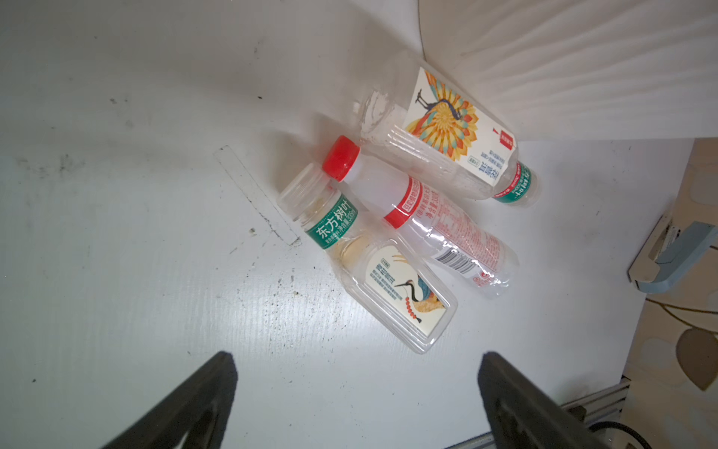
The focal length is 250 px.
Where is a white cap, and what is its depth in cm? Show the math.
Location: (305, 188)
Edge pixels: (283, 211), (322, 170)
Span in the image = √((322 − 283)² + (211 − 170)²) = 57 px
Real span ≈ 3.8 cm
Distance = focal length × real span / span in the image = 250 × 3.8 / 57 = 16.7 cm
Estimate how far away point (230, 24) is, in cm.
16.7
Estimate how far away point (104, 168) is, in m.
0.155
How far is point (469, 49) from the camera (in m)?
0.186
